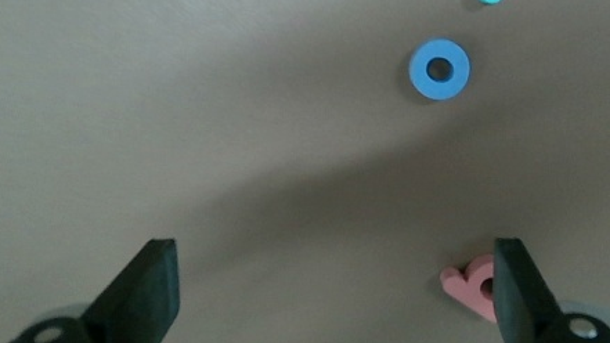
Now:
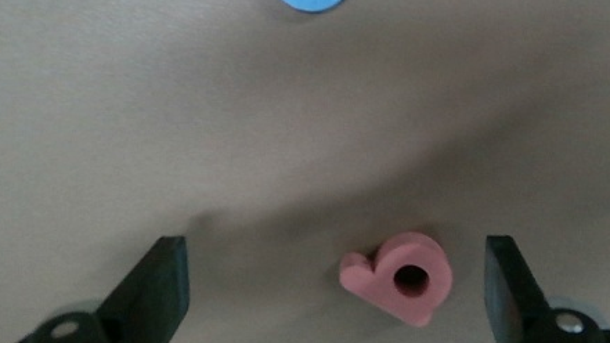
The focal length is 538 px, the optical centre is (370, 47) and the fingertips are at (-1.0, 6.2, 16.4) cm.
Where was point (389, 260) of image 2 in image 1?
[477, 274]
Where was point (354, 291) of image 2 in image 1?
[455, 296]
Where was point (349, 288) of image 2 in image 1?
[451, 293]
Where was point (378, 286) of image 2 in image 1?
[471, 293]
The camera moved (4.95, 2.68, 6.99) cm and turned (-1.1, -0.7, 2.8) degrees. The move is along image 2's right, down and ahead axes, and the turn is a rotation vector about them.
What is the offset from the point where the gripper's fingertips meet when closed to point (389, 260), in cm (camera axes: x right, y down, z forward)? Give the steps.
Same point in image 1: (477, 274)
Lens distortion: small
Without the rotation = (477, 274) rotated by (1.1, 0.7, -2.8) degrees = (494, 257)
Shift in x = 494 - 389 = 105 px
Pixels from centre = 494 - 370 = 124 px
Depth = (focal length × move right - pixels from centre × move ahead) / shift = (538 × 4.95 - 124 × 6.99) / 105 = (2663.1 - 866.76) / 105 = 1796.34 / 105 = 17.1 cm
Right of the camera = (x - centre x) × depth / focal length = (389 - 370) × 17.1 / 538 = 0.6 cm
Down from the camera = (y - centre y) × depth / focal length = (260 - 47) × 17.1 / 538 = 6.8 cm
From the fingertips = (right, down, depth) - fingertips = (0.6, 6.8, 17.1) - (-1.0, 6.2, 16.4) = (1.6, 0.6, 0.7) cm
Between the fingers? maybe
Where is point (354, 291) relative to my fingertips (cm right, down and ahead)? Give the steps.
Same point in image 1: (455, 296)
Lens distortion: small
Without the rotation = (455, 296) rotated by (1.1, 0.7, -2.8) degrees = (473, 280)
Shift in x = 473 - 354 = 119 px
Pixels from centre = 473 - 370 = 103 px
Depth = (focal length × move right - pixels from centre × move ahead) / shift = (538 × 4.95 - 103 × 6.99) / 119 = (2663.1 - 719.97) / 119 = 1943.13 / 119 = 16.3 cm
Right of the camera = (x - centre x) × depth / focal length = (354 - 370) × 16.3 / 538 = -0.5 cm
Down from the camera = (y - centre y) × depth / focal length = (291 - 47) × 16.3 / 538 = 7.4 cm
From the fingertips = (right, down, depth) - fingertips = (-0.5, 7.4, 16.3) - (-1.0, 6.2, 16.4) = (0.5, 1.2, -0.1) cm
Between the fingers? maybe
